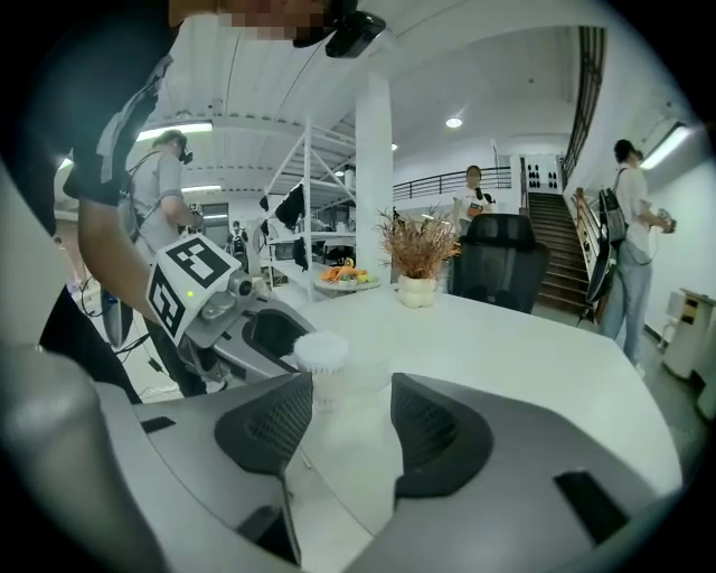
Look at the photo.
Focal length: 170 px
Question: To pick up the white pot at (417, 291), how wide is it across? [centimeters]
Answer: 10.1 centimeters

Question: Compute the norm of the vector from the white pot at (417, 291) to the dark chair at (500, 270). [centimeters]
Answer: 61.6 centimeters

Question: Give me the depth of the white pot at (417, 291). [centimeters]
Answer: 42.0 centimeters

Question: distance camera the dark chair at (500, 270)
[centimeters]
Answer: 67.5 centimeters

